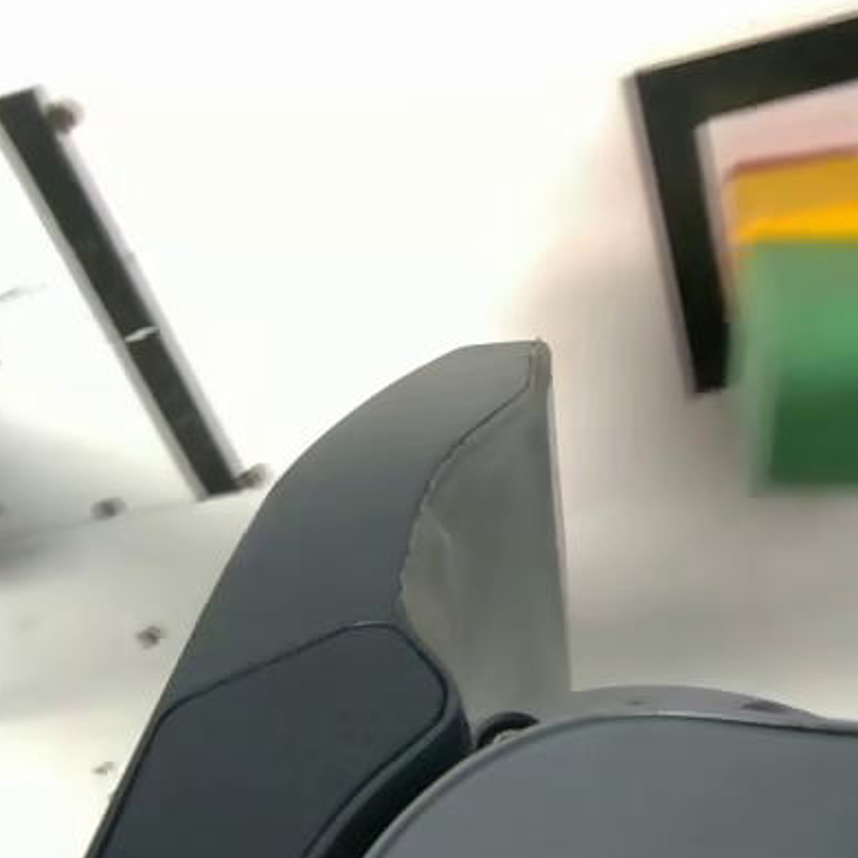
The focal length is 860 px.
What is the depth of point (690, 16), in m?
0.234
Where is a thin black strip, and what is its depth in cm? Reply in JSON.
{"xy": [71, 209], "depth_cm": 27.4}
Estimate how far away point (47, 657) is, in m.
0.380
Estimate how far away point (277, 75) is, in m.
0.249
